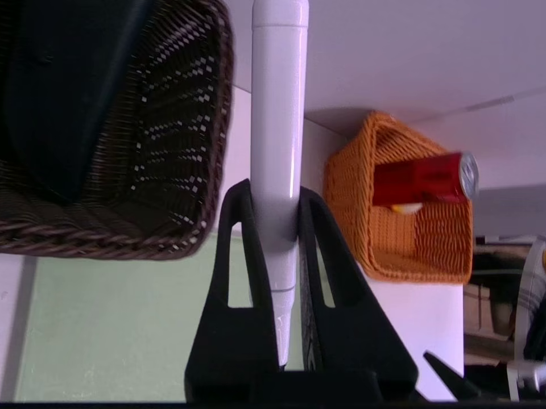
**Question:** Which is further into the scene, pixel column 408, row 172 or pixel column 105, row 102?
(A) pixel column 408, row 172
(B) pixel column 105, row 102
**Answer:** A

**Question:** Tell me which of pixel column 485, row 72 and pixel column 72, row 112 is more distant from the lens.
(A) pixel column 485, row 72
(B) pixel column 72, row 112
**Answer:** A

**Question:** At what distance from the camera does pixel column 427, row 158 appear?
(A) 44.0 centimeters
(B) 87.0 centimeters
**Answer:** A

